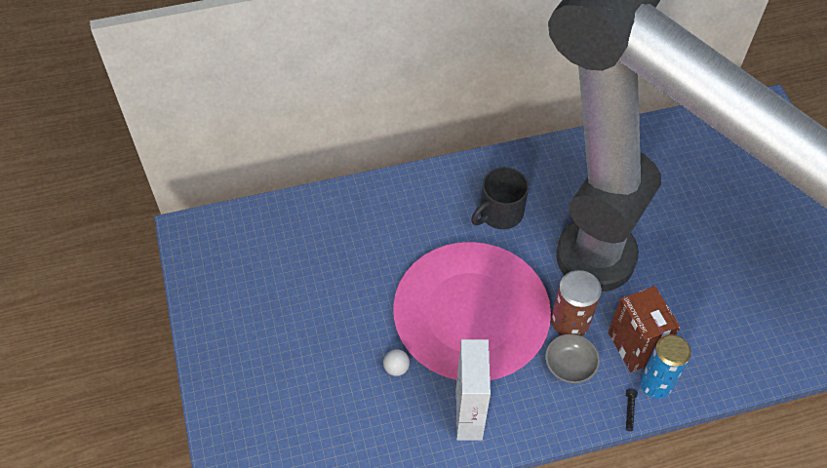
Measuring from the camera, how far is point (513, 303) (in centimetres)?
170.9

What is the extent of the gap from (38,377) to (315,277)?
1.080 metres

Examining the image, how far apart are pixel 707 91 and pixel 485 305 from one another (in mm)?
587

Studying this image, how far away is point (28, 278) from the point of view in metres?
2.613

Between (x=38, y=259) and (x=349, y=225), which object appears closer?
(x=349, y=225)

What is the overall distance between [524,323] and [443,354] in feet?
0.489

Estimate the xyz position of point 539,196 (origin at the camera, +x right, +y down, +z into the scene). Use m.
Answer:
(0.231, -0.069, 1.832)

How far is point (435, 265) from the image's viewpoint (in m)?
1.739

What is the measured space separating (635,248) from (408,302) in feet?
1.327

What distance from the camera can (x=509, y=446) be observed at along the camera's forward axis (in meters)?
1.579

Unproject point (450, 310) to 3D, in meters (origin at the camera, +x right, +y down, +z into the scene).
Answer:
(0.062, 0.130, 1.701)

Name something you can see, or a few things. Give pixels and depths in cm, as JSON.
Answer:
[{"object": "can", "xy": [665, 366], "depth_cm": 152.0}, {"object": "plate", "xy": [471, 307], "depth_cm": 170.5}]

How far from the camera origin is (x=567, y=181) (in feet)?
6.068

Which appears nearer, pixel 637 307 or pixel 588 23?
pixel 588 23

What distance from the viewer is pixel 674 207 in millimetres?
1821

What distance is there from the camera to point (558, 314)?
1.637m

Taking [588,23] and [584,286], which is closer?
[588,23]

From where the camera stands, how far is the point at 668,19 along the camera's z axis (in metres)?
1.288
